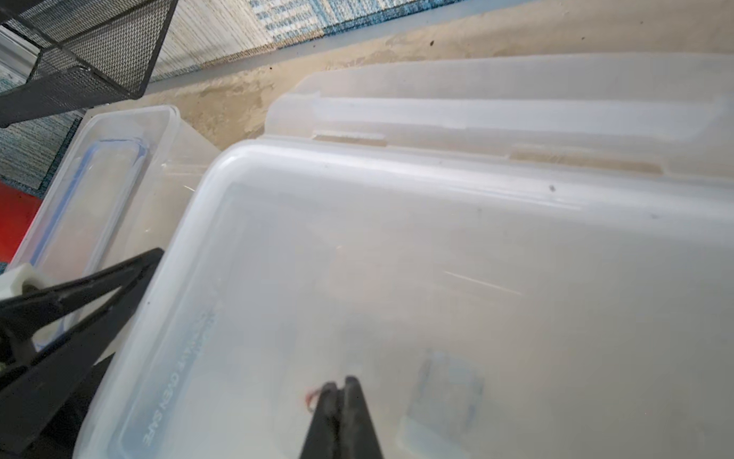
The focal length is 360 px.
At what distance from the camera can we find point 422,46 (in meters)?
0.290

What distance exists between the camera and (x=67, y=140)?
0.609 meters

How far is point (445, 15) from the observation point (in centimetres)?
30.3

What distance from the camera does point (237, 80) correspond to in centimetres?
39.2

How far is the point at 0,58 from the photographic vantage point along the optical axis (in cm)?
50.0

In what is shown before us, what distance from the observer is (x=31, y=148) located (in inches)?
22.25

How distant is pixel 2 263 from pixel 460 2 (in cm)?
74.7

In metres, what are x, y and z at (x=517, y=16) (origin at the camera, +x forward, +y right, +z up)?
(0.260, 0.108, 0.144)

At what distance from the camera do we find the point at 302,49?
0.362 meters

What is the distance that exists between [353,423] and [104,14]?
532mm

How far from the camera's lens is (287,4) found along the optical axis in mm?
356

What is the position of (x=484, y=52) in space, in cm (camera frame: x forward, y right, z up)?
(26.3, 8.5, 12.1)

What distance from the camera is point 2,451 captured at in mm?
124

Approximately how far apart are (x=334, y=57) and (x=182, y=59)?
0.272 metres

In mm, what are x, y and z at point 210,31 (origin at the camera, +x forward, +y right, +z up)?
(413, -191, 225)
